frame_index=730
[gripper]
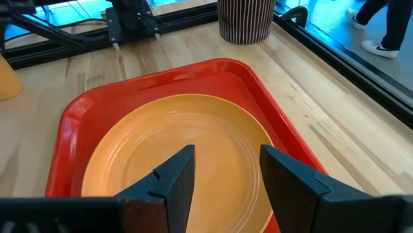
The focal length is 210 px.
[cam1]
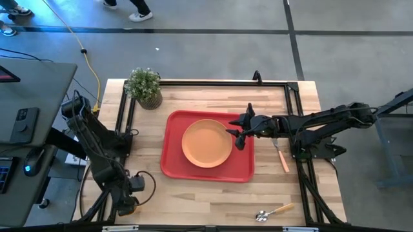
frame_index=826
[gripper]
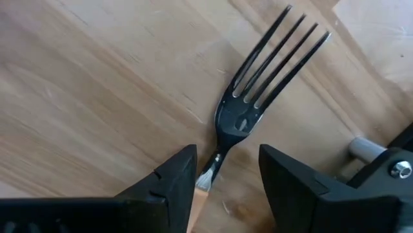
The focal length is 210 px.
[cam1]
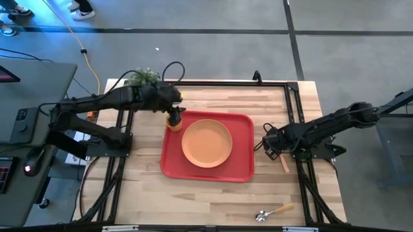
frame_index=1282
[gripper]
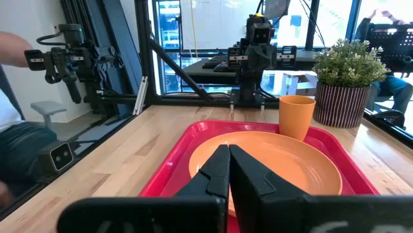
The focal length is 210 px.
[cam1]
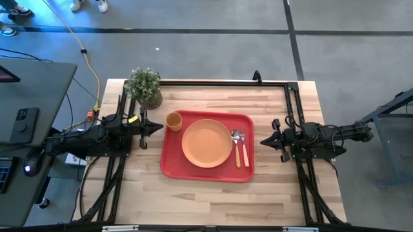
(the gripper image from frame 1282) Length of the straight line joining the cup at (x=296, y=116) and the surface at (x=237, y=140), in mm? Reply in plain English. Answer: Close to 141 millimetres.
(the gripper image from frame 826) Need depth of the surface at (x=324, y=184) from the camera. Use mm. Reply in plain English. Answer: Estimated at 65 millimetres.
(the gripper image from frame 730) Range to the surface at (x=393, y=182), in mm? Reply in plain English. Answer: 273 millimetres, roughly.
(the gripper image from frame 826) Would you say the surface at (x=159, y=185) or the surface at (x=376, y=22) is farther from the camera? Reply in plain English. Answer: the surface at (x=376, y=22)
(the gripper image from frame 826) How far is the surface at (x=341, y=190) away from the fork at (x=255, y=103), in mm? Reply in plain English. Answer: Approximately 51 millimetres.
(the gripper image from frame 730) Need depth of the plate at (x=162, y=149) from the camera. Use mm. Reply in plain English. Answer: It's 316 millimetres away.
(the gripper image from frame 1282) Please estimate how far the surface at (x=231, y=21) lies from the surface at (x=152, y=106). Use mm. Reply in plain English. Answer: I'd say 2689 millimetres.
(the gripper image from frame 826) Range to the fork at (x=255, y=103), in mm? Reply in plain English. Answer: 101 millimetres, roughly.
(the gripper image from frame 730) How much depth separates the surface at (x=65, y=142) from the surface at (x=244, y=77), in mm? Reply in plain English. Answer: The surface at (x=244, y=77) is farther by 86 millimetres.
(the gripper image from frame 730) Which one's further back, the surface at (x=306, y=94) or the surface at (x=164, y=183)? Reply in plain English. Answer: I'd go with the surface at (x=306, y=94).
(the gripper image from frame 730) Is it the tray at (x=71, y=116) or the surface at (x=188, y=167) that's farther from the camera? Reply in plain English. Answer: That would be the tray at (x=71, y=116).
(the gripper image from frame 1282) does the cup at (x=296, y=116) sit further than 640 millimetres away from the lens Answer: No
